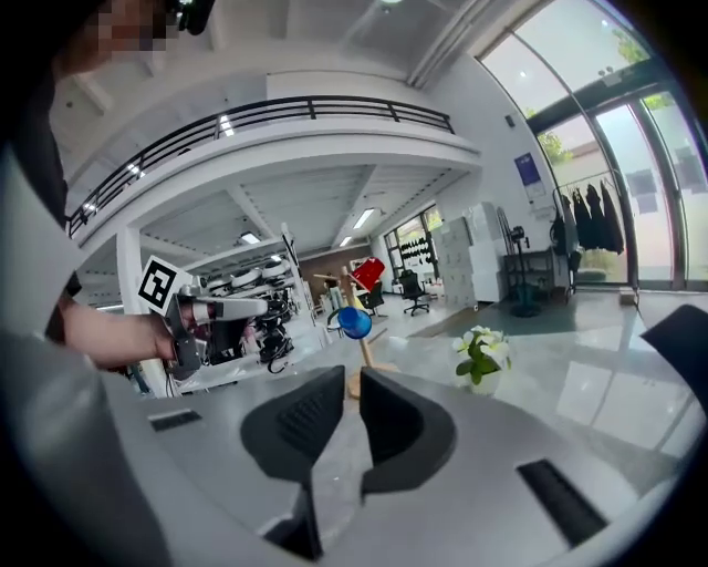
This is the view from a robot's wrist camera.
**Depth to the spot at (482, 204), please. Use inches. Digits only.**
90.1

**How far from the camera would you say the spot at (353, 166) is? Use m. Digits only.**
2.266

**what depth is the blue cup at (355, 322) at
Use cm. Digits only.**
33.1

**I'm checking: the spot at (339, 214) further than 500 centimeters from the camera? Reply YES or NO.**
NO

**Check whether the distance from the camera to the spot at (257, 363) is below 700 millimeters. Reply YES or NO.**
NO

